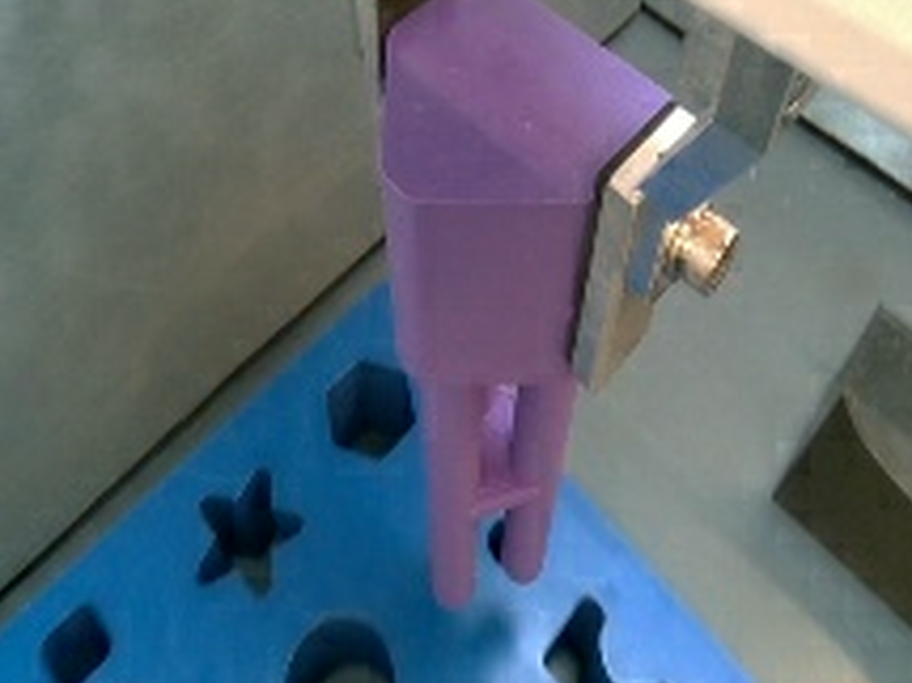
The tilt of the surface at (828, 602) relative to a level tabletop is 0°.
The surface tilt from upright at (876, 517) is 2°.
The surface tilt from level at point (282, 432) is 2°.
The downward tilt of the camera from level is 51°.
